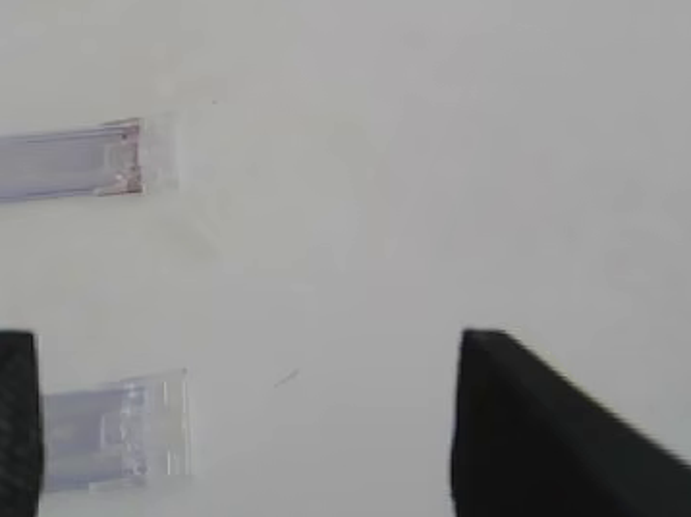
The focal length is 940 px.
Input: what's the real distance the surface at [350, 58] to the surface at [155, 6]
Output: Best guess: 102 millimeters.
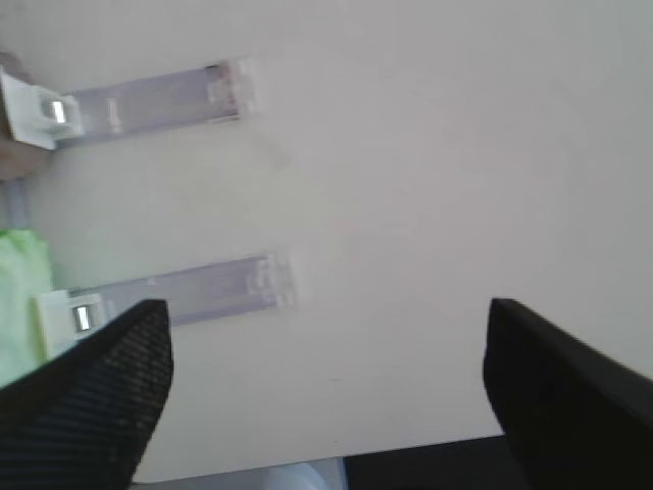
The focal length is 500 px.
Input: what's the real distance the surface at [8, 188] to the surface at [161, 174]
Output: Best guess: 100 millimeters.
